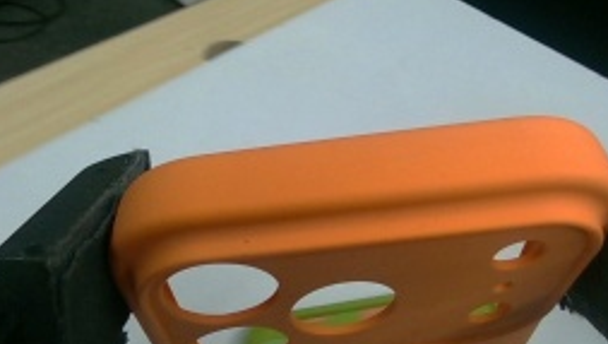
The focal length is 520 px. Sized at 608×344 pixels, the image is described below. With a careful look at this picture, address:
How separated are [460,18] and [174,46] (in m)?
0.294

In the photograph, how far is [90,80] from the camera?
426 mm

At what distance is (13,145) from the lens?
0.372 meters

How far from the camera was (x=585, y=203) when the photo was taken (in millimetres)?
69

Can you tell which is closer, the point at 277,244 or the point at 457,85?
the point at 277,244

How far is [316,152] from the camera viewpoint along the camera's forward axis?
0.070 metres

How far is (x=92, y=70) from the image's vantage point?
1.422 feet

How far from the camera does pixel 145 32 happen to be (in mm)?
478

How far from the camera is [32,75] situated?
0.420 meters

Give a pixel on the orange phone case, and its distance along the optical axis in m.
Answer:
[371, 268], 0.072 m

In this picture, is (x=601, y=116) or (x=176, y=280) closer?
(x=176, y=280)

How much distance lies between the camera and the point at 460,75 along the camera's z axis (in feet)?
1.544

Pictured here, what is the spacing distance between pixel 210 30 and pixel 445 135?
45.9cm

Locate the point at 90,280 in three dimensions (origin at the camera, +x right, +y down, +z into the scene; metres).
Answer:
(-0.028, 0.014, 0.070)

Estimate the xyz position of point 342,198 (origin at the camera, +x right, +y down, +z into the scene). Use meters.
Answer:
(0.005, 0.003, 0.066)

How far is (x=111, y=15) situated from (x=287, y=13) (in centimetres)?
122.1

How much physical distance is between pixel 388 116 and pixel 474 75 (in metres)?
0.114
